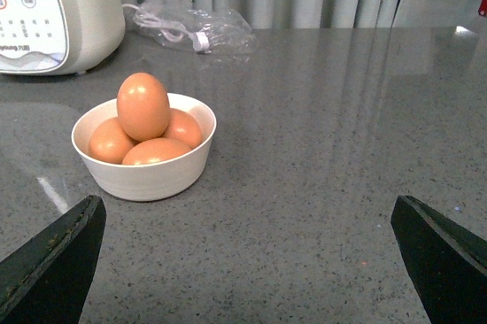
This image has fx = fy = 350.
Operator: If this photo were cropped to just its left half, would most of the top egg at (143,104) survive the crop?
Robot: yes
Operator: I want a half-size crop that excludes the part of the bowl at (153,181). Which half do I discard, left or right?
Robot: left
